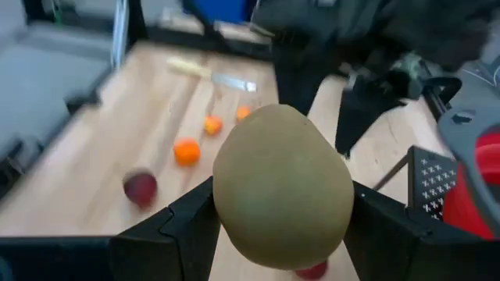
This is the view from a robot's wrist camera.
> Any idea how wide the dark red ball located at (139,182) is (inches)?
1.6 inches
> Any idea how wide the brownish-green oval fruit is (inches)?
1.7 inches
> How much is the distance from the dark red ball located at (139,182) to the brownish-green oval fruit located at (283,190) (inches)?
12.2 inches
> From where this photo was taken, how far away is the dark red ball located at (139,182) (inches)?
13.2 inches
